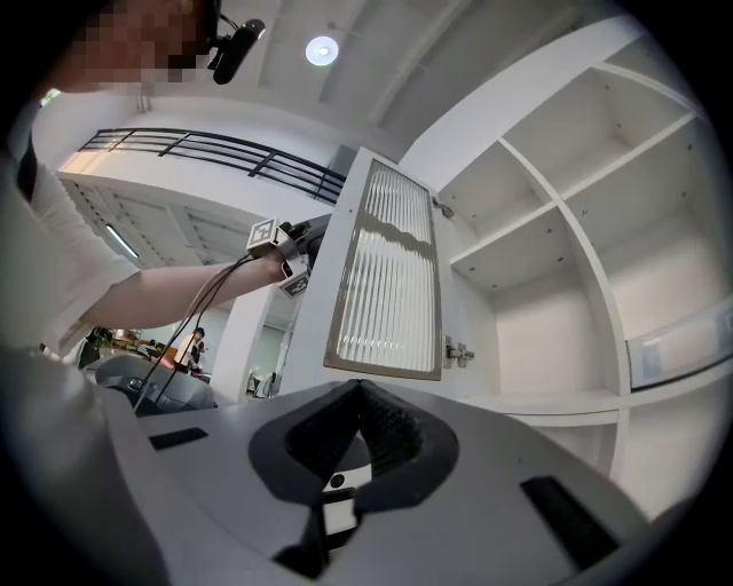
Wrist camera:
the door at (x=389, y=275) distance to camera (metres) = 0.30
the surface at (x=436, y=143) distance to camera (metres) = 1.15
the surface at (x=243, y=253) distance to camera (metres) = 2.19
